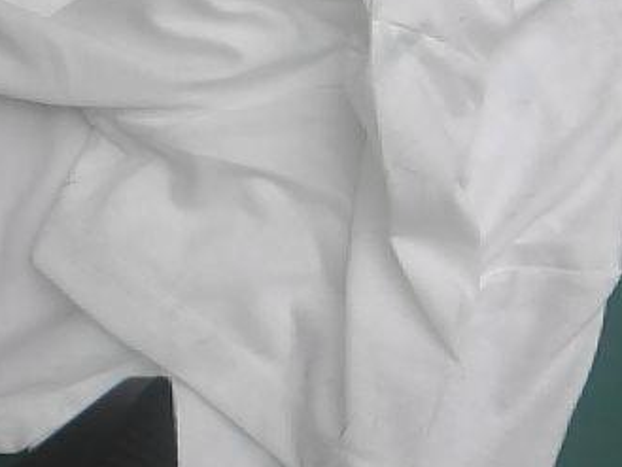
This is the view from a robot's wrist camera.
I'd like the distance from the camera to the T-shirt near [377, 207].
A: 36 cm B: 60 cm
A
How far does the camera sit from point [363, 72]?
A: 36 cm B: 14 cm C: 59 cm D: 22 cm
A
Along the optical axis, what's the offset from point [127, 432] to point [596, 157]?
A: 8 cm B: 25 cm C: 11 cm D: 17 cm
B
